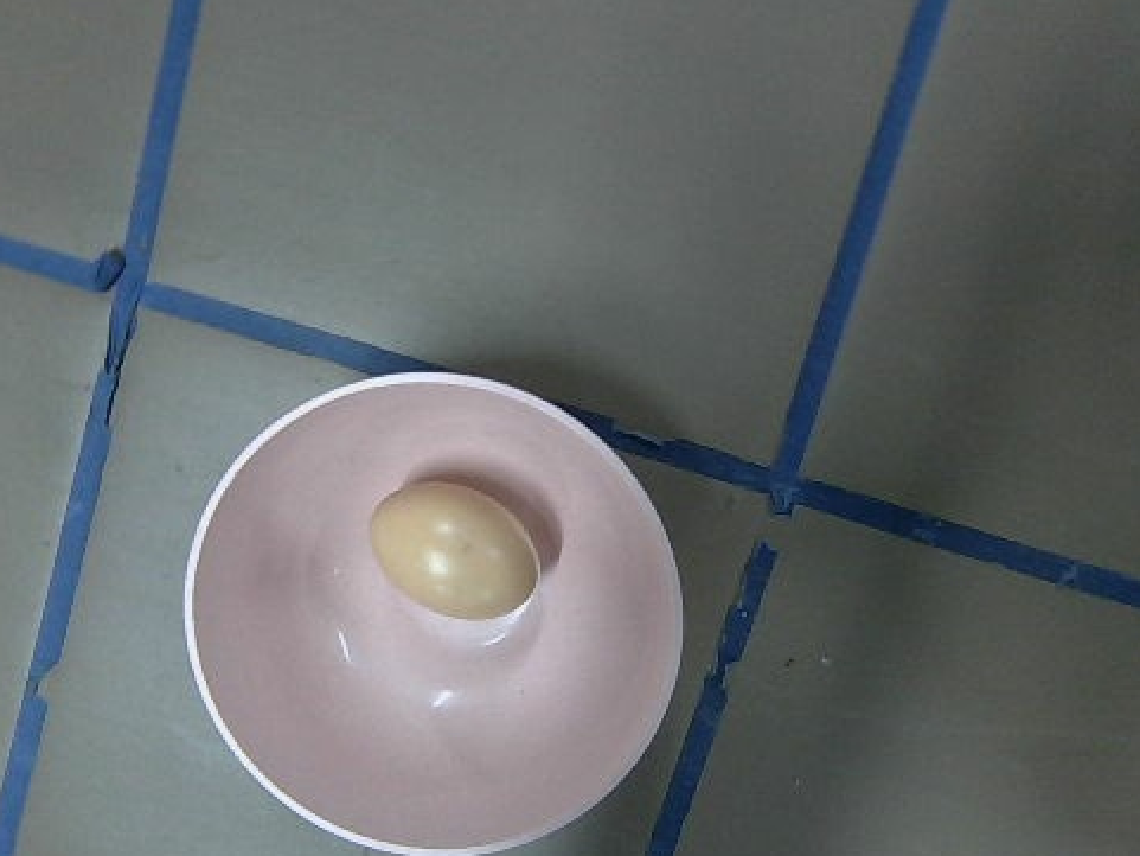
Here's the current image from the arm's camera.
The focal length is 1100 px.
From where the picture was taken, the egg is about 338 millimeters away.
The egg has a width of 55 millimeters.
